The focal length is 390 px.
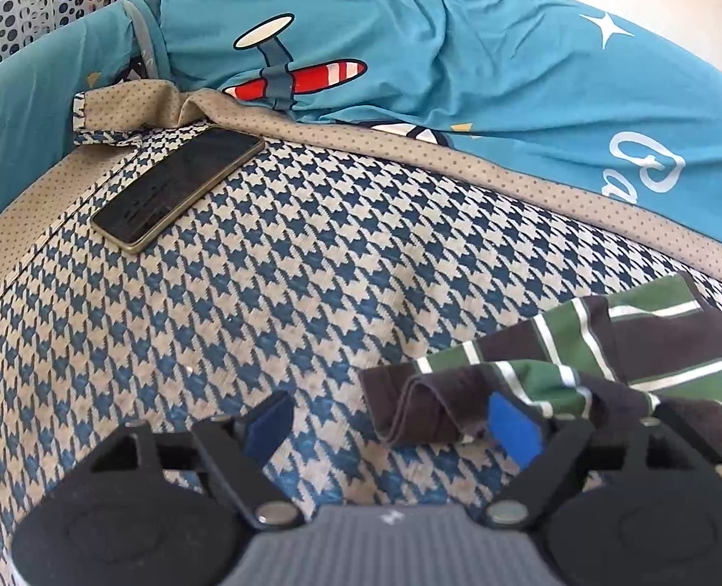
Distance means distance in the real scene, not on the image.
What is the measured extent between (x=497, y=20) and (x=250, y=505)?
36.1 cm

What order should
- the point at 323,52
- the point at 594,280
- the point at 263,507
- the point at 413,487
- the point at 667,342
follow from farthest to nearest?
the point at 323,52, the point at 594,280, the point at 667,342, the point at 413,487, the point at 263,507

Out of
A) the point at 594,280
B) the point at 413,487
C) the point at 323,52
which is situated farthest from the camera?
the point at 323,52

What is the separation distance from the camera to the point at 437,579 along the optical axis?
0.141 feet

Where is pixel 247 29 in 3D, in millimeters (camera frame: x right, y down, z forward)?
(-127, -282, 336)

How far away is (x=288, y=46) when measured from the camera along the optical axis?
1.104 feet

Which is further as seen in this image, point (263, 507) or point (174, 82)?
point (174, 82)

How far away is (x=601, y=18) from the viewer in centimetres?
22.7

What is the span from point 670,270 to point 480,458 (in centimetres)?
24.5

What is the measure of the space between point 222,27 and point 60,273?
30.4cm

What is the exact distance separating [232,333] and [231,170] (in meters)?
0.160

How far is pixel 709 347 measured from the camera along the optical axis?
0.193 metres

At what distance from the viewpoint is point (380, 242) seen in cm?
26.5

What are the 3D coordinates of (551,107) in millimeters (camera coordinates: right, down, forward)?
(162, -164, 282)

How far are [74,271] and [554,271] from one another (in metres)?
0.365

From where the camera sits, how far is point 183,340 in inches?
8.74

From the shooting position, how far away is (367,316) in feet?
0.757

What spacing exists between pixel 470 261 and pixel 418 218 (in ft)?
0.171

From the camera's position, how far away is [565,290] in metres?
0.246

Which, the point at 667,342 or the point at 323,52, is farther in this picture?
the point at 323,52

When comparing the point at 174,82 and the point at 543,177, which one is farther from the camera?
the point at 174,82

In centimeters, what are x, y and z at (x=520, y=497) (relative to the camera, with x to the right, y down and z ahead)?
(2.9, 3.8, 6.0)

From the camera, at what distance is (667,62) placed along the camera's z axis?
214 millimetres
